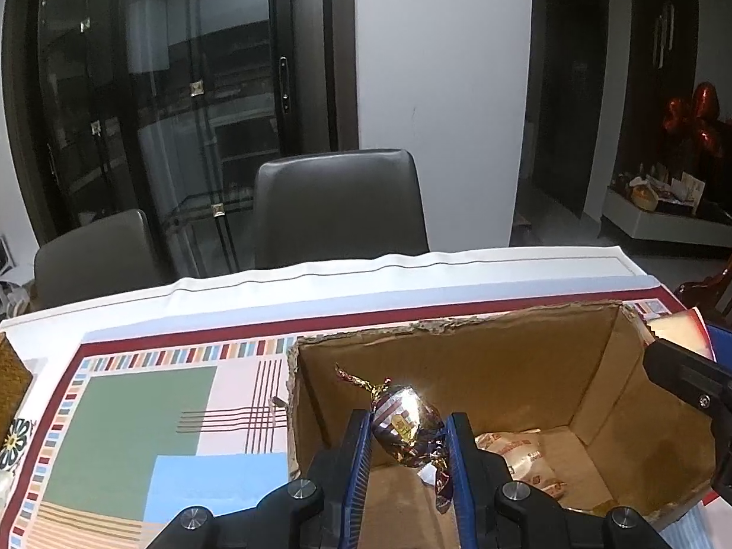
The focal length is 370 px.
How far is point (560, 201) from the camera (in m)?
2.814
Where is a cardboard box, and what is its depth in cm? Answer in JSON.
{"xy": [562, 372], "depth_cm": 26.2}
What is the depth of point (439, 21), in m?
0.843
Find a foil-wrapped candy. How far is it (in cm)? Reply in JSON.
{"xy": [407, 425], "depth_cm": 11.2}
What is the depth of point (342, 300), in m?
0.481
